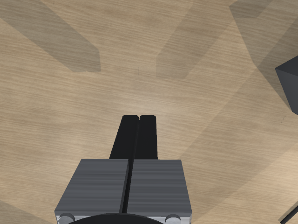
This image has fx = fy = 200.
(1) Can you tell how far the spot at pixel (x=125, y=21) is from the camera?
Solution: 7.1 in
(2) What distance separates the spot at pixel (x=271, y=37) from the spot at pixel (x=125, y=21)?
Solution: 5.2 in
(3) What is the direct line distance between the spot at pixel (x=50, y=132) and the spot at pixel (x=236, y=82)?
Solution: 8.0 in
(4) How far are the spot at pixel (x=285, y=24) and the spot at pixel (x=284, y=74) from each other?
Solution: 1.7 in
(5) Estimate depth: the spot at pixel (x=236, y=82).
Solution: 7.9 in
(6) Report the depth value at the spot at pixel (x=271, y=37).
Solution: 7.3 in
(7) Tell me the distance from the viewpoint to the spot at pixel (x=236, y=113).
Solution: 8.4 in
